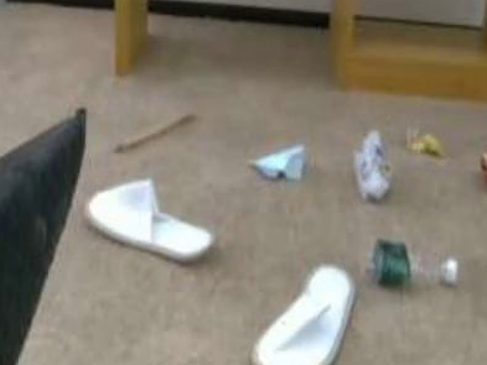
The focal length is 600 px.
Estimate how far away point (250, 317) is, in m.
0.91
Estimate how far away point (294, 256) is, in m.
1.05
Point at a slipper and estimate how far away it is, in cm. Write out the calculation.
Pixel: (296, 349)
Edge pixels: (287, 309), (338, 350)
Span in pixels = sqrt((338 - 287)**2 + (350 - 309)**2) = 65 px
Real span ~ 9.2 cm
Distance from the camera = focal length * real span / span in pixels = 600 * 9.2 / 65 = 84.9 cm
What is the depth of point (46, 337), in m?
0.83
